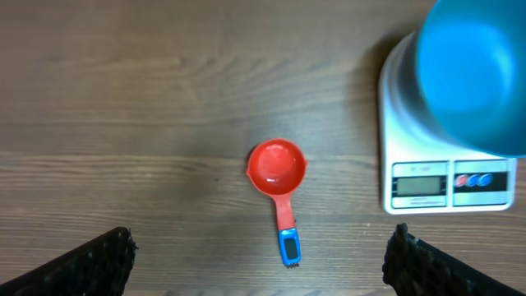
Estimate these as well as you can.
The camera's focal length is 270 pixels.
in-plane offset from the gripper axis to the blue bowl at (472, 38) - right: 227 mm / up: 53 mm
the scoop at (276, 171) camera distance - 320 mm
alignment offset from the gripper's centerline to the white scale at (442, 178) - right: 209 mm / down: 95 mm
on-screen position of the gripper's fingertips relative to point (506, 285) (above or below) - above
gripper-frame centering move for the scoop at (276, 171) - right: 15 mm / down: 93 mm
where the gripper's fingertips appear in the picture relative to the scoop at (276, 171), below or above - below
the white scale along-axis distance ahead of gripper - 193 mm
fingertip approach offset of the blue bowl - 242 mm
